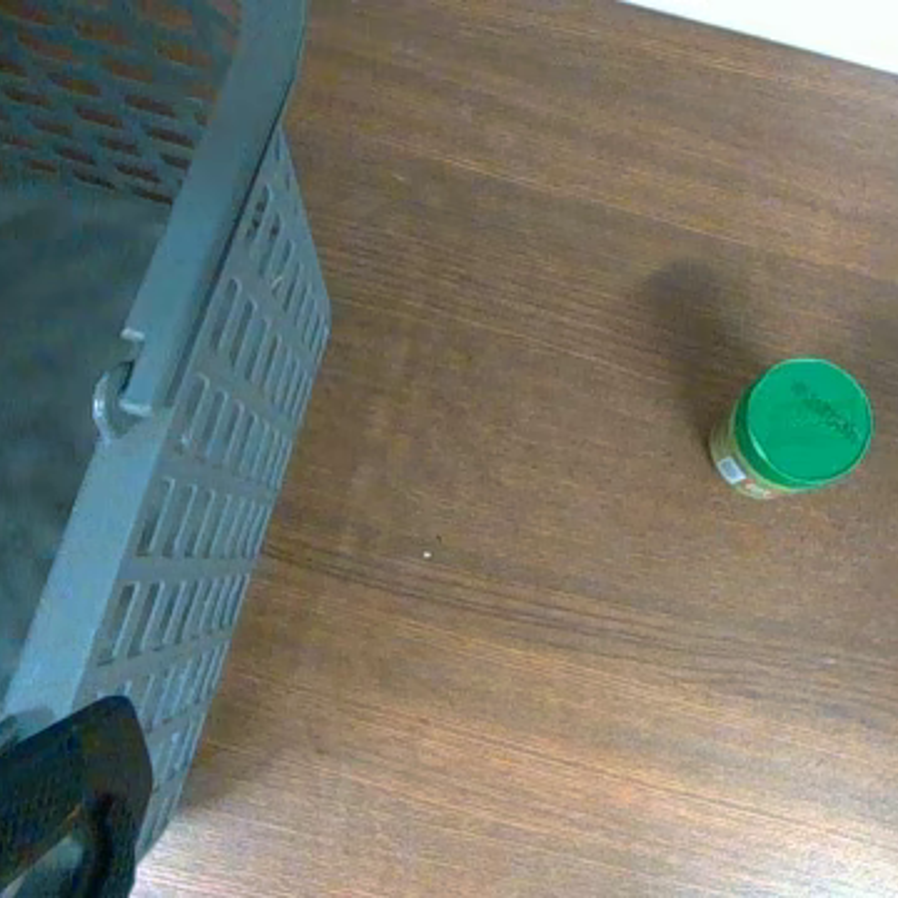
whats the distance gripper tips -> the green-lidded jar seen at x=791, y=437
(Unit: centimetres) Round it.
approximately 35 centimetres
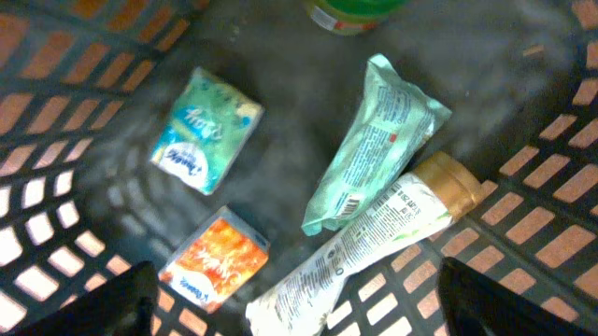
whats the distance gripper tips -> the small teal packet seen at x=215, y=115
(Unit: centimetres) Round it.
approximately 14 centimetres
